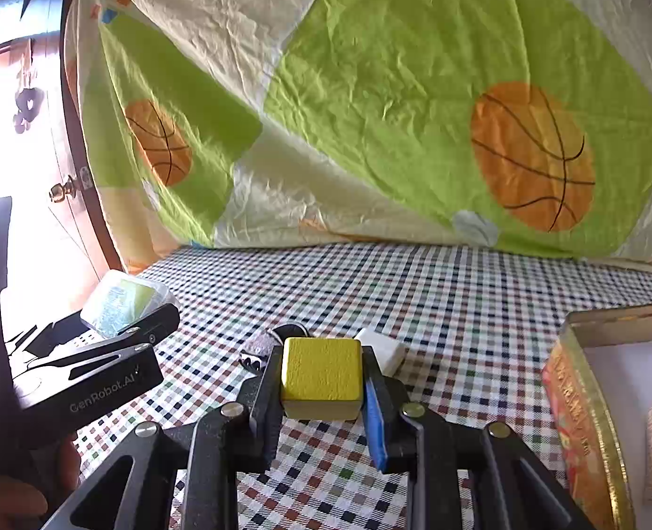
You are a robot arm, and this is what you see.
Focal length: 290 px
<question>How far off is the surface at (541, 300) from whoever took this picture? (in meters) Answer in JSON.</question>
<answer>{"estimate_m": 0.234}</answer>
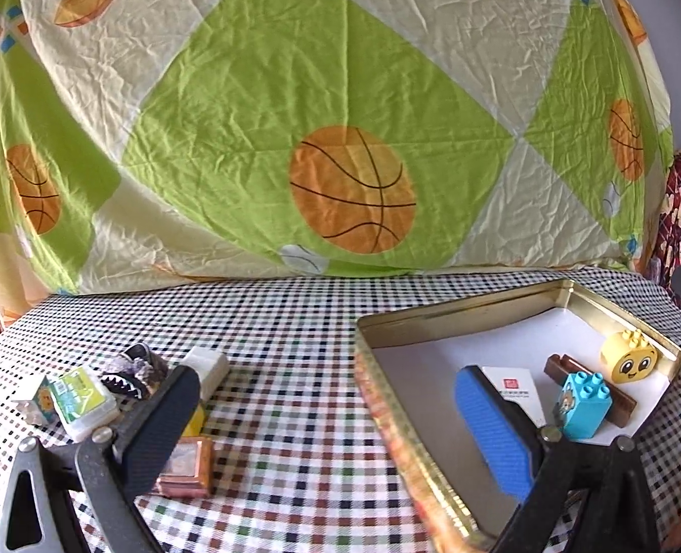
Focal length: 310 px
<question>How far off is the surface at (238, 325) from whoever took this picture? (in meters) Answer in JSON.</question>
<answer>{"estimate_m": 0.336}</answer>
